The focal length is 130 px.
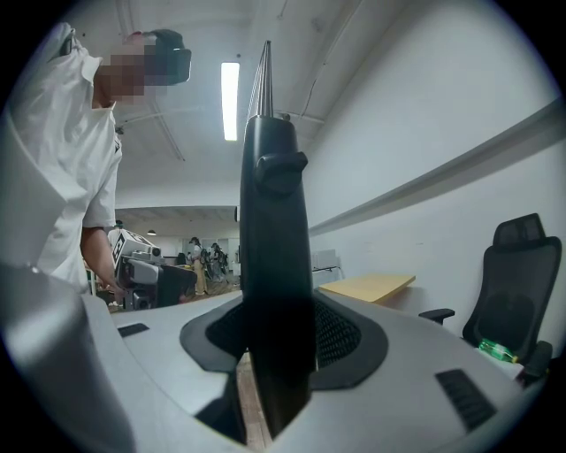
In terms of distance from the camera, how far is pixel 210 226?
15.627 ft

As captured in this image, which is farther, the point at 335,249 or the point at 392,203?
the point at 335,249

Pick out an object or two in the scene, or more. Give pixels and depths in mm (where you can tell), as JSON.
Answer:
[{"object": "light wooden desk", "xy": [366, 286], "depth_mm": 923}, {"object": "black office chair", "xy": [517, 284]}, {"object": "black upright post", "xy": [274, 221], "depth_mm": 84}]

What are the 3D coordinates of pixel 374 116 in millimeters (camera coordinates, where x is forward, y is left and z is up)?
(1052, -990, 1206)

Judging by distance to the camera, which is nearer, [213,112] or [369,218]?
[369,218]

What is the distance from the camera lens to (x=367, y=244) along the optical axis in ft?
4.842

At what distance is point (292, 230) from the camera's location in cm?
8.7

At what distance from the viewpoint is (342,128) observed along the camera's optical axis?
5.169 ft

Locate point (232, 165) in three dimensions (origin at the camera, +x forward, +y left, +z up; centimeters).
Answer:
(320.6, 136.4, 160.8)

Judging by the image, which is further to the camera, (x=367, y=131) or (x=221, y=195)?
(x=221, y=195)

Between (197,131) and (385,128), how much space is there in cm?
311.1

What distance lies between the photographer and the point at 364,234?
4.958 feet

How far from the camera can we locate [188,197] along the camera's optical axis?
2787 millimetres

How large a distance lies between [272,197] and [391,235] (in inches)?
61.00

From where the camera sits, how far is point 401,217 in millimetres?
1035

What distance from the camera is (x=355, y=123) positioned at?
1.342 m

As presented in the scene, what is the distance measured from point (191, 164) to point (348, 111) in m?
3.613

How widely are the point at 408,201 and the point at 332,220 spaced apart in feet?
4.045
